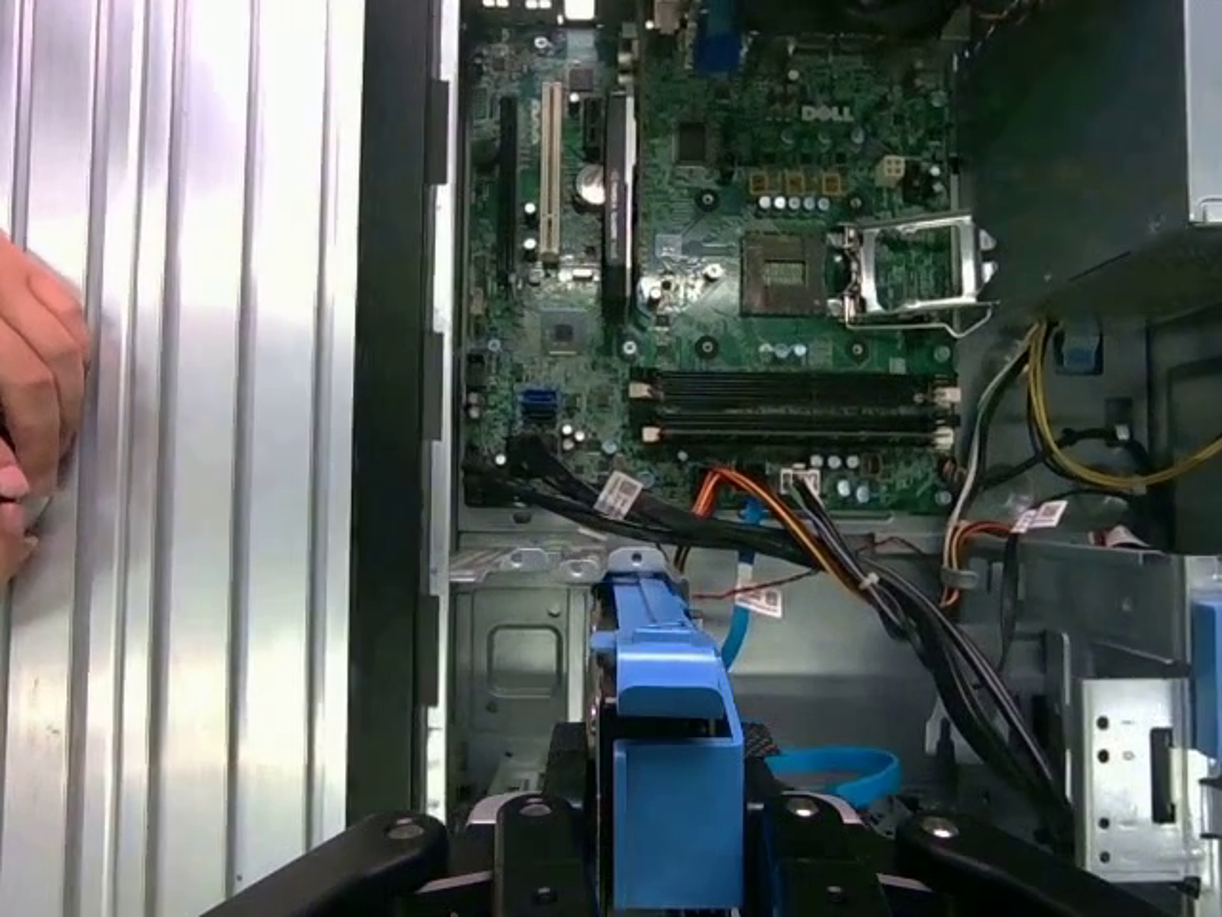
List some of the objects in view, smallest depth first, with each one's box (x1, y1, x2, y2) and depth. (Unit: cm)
1. black cable bundle: [468, 437, 1073, 846]; 27.7 cm
2. green computer motherboard: [462, 27, 955, 514]; 37.9 cm

